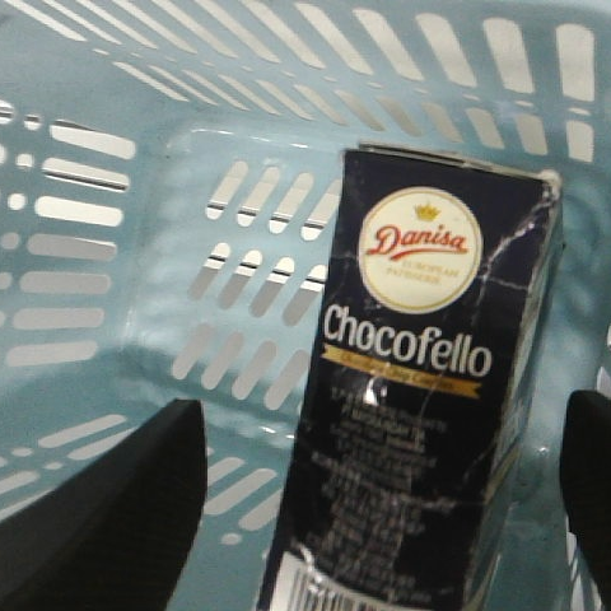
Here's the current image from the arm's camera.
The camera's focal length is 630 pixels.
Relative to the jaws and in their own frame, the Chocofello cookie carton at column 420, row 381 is 7 mm to the right, 16 mm up and 4 mm back.
